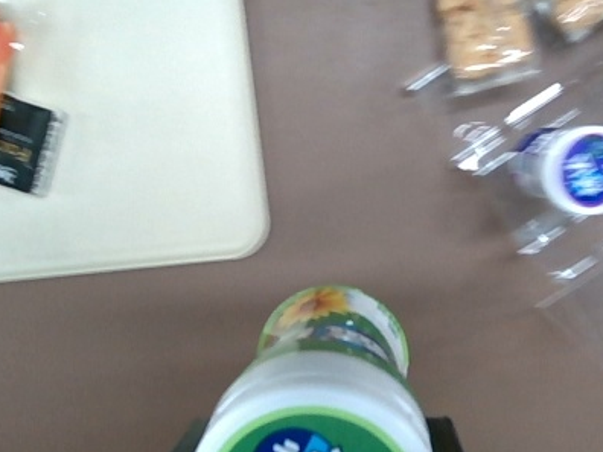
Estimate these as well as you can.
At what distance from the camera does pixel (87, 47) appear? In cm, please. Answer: 51.7 cm
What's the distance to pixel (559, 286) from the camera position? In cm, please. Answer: 51.6 cm
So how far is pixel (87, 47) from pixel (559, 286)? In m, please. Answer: 0.464 m
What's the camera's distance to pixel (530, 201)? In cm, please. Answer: 50.6 cm
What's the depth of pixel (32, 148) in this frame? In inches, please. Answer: 19.9 in
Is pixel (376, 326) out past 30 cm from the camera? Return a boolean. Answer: false
